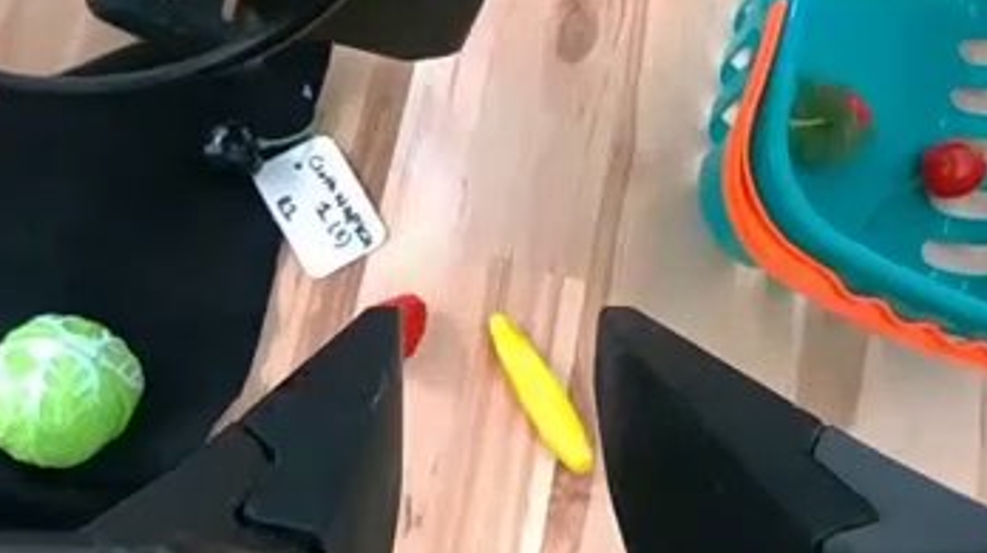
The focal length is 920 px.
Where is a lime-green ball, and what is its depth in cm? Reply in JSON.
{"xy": [55, 389], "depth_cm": 28.9}
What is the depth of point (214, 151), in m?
0.347
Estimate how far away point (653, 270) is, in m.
0.380
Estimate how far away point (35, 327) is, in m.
0.304
